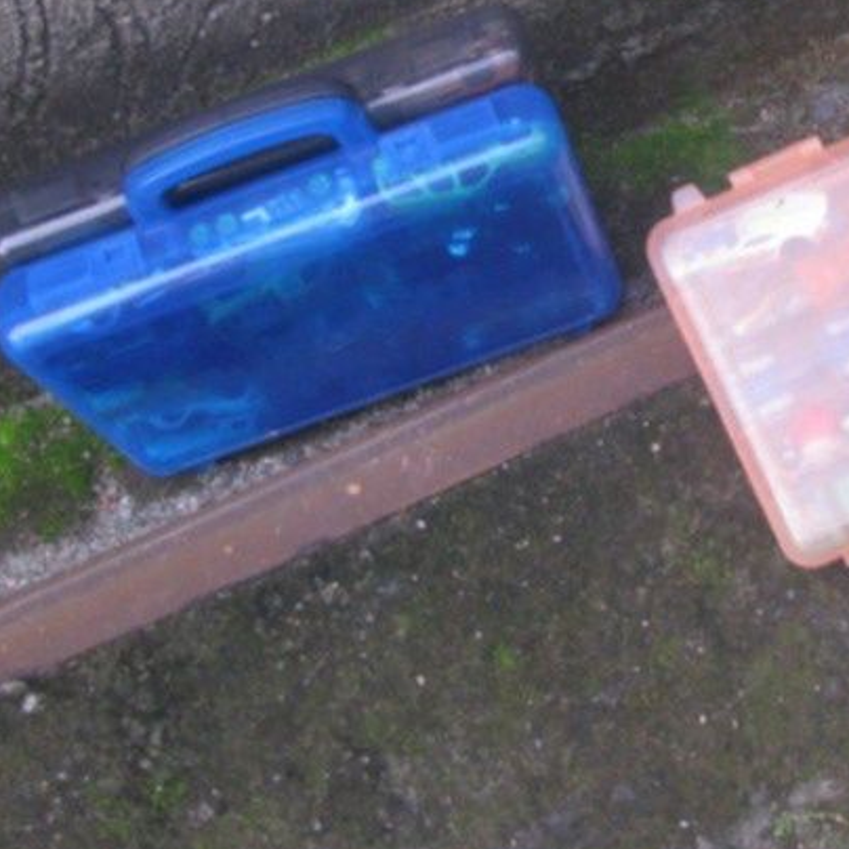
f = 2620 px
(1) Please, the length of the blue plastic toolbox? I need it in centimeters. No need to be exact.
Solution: 25 centimetres.
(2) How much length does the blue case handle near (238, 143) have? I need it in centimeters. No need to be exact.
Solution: 10 centimetres.
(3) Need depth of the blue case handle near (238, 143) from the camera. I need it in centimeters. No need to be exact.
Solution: 103 centimetres.
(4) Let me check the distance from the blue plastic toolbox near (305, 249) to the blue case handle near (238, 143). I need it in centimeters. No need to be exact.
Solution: 6 centimetres.
